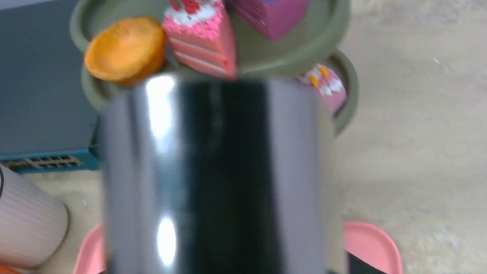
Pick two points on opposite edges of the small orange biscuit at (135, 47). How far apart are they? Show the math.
True size: about 6.0 cm
Edge pixels: (89, 71), (164, 33)
Size in the image = sqrt((164 - 89)^2 + (71 - 33)^2) = 84 px
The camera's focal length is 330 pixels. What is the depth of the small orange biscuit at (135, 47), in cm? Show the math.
Distance = focal length * true size / size in the image = 330 * 6.0 / 84 = 23.6 cm
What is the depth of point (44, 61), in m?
0.45
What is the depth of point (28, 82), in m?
0.43
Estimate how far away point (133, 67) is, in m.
0.23
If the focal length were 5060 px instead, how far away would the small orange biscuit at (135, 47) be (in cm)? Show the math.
Distance = focal length * true size / size in the image = 5060 * 6.0 / 84 = 361.4 cm
